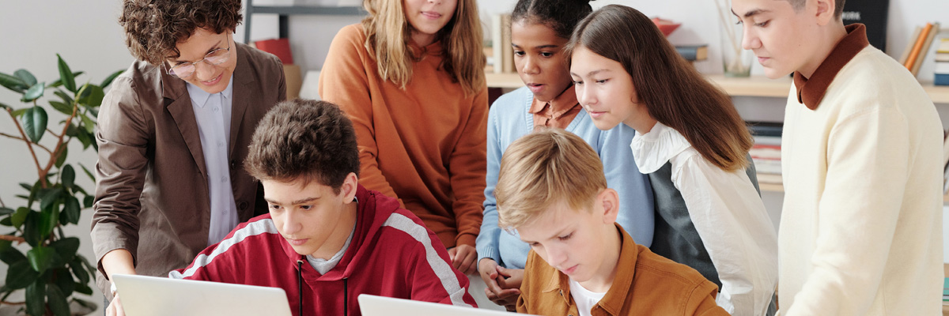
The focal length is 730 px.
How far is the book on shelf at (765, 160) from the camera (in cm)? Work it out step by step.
Edges: (765, 136), (766, 183)
Actual size ≈ 18.2 cm
Size in the image = √((766 − 765)² + (183 − 136)²) = 47 px
Depth = focal length × actual size / size in the image = 730 × 18.2 / 47 = 282.7 cm
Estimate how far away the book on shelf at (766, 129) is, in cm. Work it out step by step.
Edges: (746, 125), (782, 127)
Actual size ≈ 14.2 cm
Size in the image = √((782 − 746)² + (127 − 125)²) = 36 px
Depth = focal length × actual size / size in the image = 730 × 14.2 / 36 = 287.9 cm
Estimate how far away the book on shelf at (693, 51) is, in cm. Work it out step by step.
Edges: (674, 48), (708, 47)
Actual size ≈ 12.9 cm
Size in the image = √((708 − 674)² + (48 − 47)²) = 34 px
Depth = focal length × actual size / size in the image = 730 × 12.9 / 34 = 277.0 cm
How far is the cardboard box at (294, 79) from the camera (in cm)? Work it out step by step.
Edges: (292, 64), (296, 98)
Actual size ≈ 16.0 cm
Size in the image = √((296 − 292)² + (98 − 64)²) = 34 px
Depth = focal length × actual size / size in the image = 730 × 16.0 / 34 = 343.5 cm
